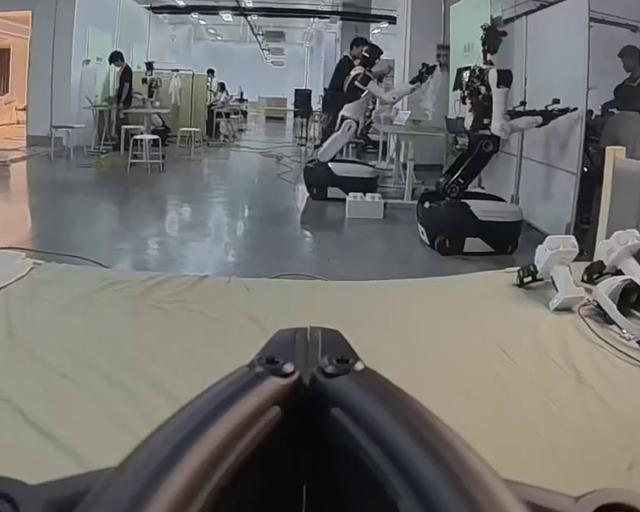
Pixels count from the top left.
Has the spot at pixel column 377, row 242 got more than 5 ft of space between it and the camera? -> Yep
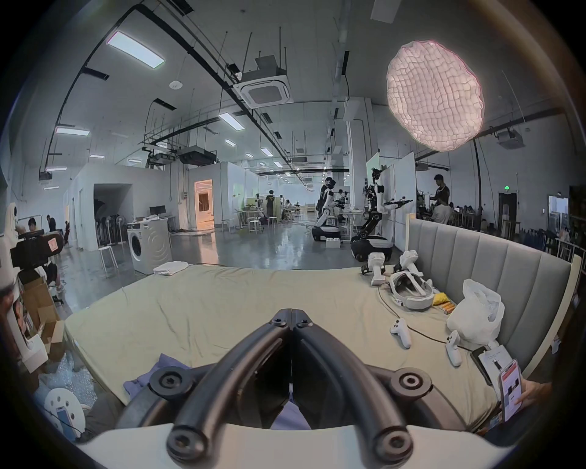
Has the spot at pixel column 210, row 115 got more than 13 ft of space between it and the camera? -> Yep
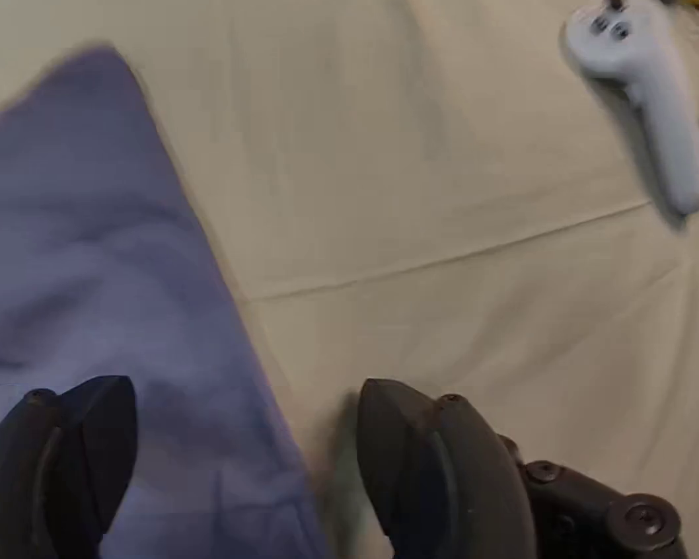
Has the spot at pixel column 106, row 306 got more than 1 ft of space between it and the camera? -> Nope
